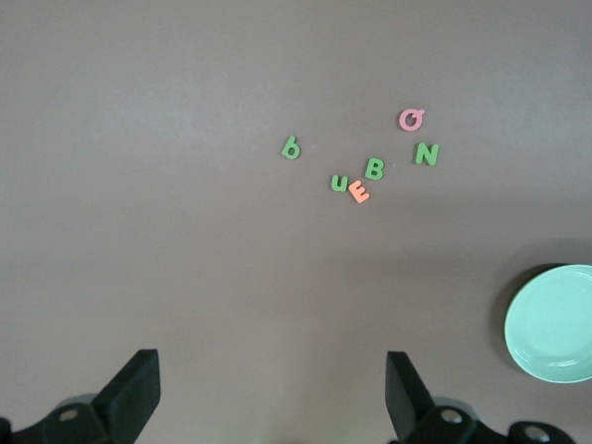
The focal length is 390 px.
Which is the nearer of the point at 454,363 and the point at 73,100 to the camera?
the point at 73,100

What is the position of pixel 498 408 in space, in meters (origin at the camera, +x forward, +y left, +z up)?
(0.650, -0.348, -0.320)

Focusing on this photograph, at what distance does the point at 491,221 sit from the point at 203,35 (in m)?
0.522

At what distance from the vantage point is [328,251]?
0.620 metres

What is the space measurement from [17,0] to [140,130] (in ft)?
0.847

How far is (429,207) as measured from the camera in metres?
0.599

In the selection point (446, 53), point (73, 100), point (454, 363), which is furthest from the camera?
point (454, 363)

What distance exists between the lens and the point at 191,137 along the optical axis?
1.972 ft

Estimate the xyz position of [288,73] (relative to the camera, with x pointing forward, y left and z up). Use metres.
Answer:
(0.577, 0.012, 0.222)

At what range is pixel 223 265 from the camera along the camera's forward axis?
634mm

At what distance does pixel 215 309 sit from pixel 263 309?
8.1 centimetres

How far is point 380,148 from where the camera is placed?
58.8cm

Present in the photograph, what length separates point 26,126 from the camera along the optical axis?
0.612 m

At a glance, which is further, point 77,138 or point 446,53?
point 77,138

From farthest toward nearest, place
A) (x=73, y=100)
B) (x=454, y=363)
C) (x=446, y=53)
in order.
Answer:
(x=454, y=363) > (x=73, y=100) > (x=446, y=53)

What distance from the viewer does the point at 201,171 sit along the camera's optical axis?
1.999ft

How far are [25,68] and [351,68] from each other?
1.647 ft

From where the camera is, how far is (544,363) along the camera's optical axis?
24.42 inches

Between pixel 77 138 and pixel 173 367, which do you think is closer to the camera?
pixel 77 138

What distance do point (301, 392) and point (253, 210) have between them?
0.329 meters

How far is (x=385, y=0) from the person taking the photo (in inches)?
21.75

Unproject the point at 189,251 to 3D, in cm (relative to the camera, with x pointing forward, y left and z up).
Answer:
(63.3, 17.5, -4.8)

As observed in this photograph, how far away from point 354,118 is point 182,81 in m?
0.267
